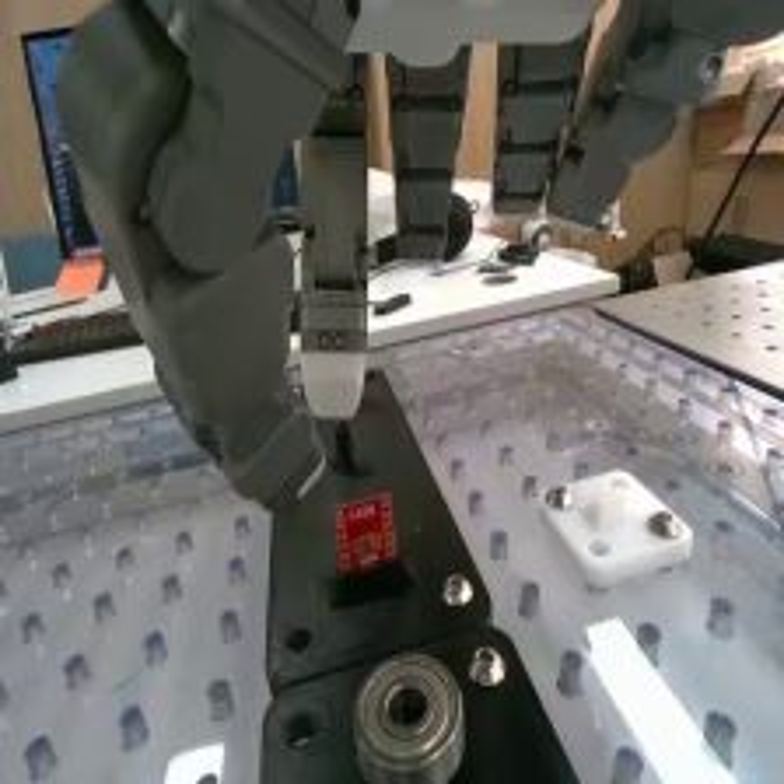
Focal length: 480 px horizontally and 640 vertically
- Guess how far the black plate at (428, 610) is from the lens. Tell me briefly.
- Around 5.8in.
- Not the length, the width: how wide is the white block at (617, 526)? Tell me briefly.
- Looks like 1.5in.
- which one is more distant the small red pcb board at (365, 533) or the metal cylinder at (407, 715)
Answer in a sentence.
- The farther one is the small red pcb board.
